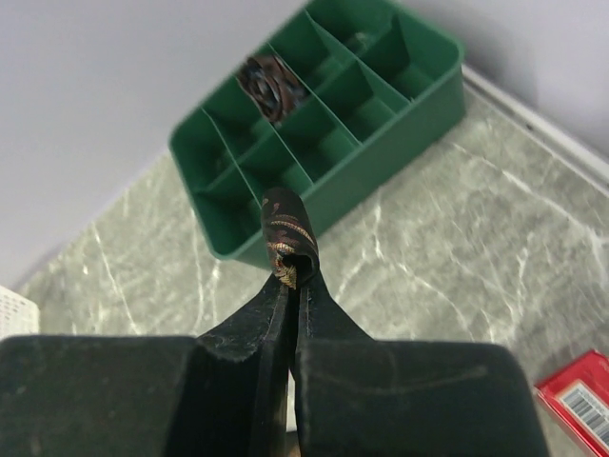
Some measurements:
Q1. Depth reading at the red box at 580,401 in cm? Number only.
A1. 23.5

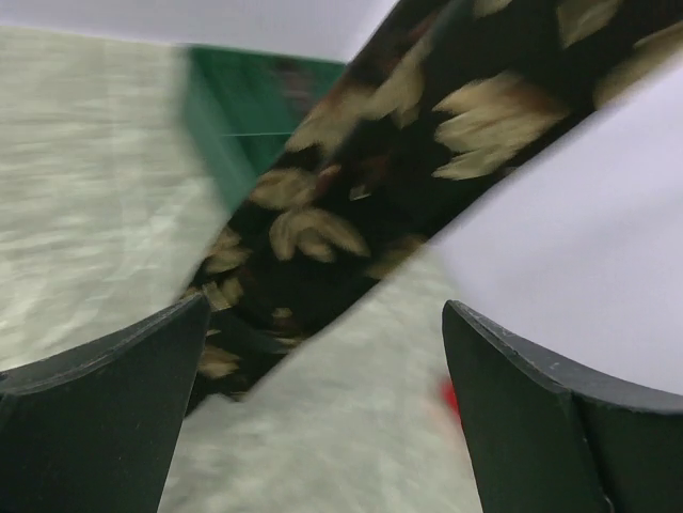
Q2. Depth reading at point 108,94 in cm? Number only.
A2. 46.6

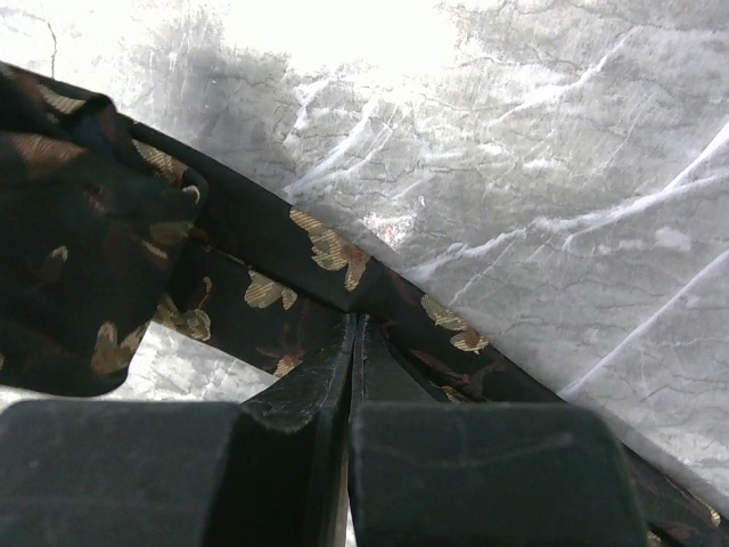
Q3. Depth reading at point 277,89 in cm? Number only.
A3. 13.1

